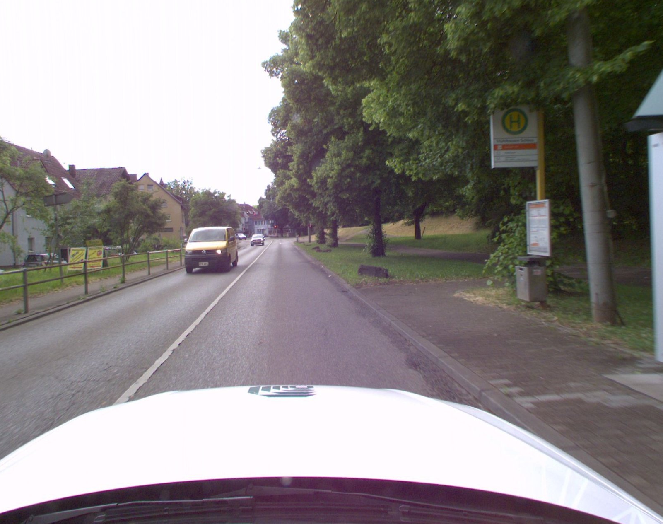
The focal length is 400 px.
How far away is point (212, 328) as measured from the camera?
6574 millimetres

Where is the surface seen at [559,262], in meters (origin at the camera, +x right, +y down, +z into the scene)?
(4.05, -0.02, 8.01)

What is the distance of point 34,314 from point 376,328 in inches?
265

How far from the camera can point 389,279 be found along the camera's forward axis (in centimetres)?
1164

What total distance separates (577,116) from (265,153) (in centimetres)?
2877

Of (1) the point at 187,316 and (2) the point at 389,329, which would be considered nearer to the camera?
(2) the point at 389,329

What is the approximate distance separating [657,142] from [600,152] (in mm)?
2120

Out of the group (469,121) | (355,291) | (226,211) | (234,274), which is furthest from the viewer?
(226,211)

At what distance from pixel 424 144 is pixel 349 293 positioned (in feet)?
13.1

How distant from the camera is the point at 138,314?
7.74m

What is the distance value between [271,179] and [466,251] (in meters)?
14.8

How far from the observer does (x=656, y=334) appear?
4088mm

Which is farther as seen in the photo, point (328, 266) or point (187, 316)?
point (328, 266)

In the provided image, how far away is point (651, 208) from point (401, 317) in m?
3.81

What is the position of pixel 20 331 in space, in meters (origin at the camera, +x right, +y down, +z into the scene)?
(-5.33, 1.18, 6.28)

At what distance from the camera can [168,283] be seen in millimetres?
12652

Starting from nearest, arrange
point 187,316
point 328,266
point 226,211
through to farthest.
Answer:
1. point 187,316
2. point 328,266
3. point 226,211

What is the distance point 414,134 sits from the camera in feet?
25.5

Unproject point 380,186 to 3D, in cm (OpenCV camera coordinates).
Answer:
(186, -306, 1659)

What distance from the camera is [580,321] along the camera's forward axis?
6227mm

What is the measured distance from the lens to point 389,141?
16.5 meters

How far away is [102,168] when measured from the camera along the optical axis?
144 ft

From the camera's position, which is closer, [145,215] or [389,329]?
[389,329]
